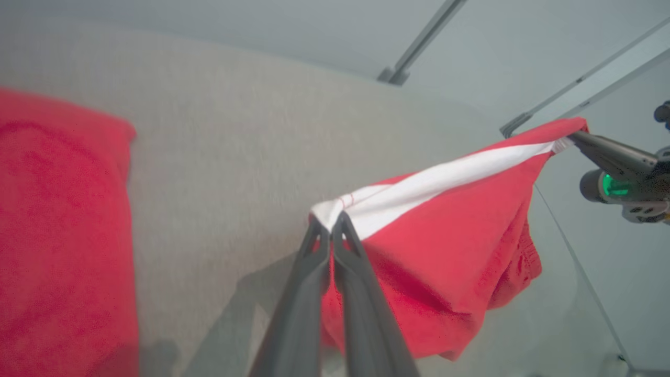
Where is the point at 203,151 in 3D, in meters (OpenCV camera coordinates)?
(-0.114, -0.043, 0.222)

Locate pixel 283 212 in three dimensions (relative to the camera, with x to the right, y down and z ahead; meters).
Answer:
(-0.047, 0.011, 0.238)

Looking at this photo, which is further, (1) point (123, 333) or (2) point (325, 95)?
(2) point (325, 95)

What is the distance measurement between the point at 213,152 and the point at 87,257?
118 millimetres

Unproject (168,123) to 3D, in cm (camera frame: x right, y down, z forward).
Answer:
(-14.2, -6.6, 21.5)

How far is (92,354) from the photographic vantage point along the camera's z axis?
13.3 centimetres

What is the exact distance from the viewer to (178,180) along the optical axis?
20.1 centimetres

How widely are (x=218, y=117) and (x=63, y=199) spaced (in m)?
0.134

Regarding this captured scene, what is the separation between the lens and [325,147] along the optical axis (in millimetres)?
300

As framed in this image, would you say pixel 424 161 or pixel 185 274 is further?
pixel 424 161

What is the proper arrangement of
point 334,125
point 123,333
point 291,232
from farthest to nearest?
point 334,125
point 291,232
point 123,333

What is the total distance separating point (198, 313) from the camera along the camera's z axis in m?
0.176

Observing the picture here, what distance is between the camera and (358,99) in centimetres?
38.6

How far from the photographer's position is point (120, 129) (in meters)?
0.187

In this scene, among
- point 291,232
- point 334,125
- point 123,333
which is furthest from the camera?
point 334,125

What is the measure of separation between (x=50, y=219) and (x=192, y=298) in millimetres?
96

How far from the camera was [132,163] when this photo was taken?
0.189m

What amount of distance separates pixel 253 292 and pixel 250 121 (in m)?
0.166

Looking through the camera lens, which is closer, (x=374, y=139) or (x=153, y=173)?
(x=153, y=173)

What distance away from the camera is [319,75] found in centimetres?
35.7

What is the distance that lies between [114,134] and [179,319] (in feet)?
0.464

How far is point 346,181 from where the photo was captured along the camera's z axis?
11.59 inches

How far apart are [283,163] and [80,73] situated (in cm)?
17.8
